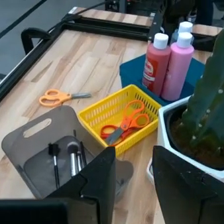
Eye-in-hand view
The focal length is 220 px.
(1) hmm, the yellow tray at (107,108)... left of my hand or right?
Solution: left
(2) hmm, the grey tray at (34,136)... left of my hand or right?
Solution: left
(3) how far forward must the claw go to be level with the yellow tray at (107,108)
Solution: ~35.5 cm
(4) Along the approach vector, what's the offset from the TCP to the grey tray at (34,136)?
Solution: ~26.7 cm
